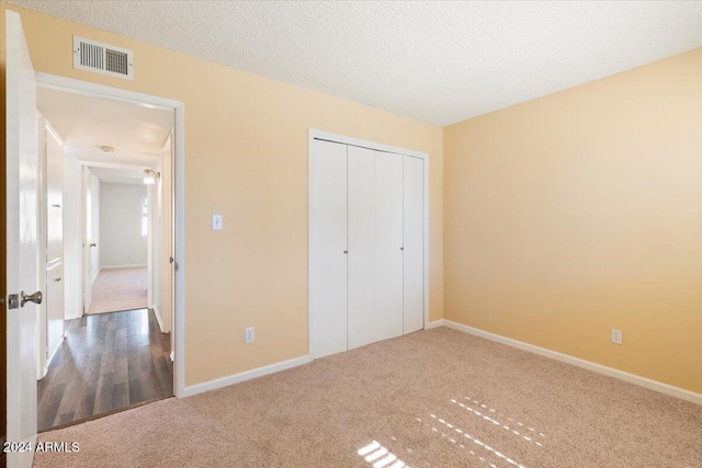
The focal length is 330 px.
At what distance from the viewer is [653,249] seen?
2447 millimetres

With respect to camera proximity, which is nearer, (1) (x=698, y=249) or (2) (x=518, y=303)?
(1) (x=698, y=249)

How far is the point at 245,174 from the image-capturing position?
261cm

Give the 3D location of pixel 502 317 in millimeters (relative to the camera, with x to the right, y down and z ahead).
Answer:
(1597, 876, 3445)

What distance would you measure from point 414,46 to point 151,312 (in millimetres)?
4753

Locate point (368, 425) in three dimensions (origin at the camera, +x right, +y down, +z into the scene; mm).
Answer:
(105, 1182, 2018)

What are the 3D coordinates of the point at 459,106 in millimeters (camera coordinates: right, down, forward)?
(1109, -1306, 3363)

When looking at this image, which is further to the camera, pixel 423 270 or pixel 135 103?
pixel 423 270

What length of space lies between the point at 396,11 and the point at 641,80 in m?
2.03

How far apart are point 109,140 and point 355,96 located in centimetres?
284

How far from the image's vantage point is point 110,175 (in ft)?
23.3

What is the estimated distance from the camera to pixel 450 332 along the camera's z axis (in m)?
3.80

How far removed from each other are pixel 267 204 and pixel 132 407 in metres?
1.70

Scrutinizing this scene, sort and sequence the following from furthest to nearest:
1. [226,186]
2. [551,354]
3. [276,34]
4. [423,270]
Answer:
[423,270] > [551,354] > [226,186] > [276,34]

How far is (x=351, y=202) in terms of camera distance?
129 inches

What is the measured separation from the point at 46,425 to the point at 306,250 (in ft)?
6.66

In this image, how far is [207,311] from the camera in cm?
246

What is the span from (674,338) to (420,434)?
201 centimetres

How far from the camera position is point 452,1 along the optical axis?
5.89 feet

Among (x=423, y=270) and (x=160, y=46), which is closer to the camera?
(x=160, y=46)

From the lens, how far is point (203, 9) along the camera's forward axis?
1.87 meters

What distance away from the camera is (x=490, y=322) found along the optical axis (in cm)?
356

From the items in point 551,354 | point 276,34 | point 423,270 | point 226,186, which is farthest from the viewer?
point 423,270
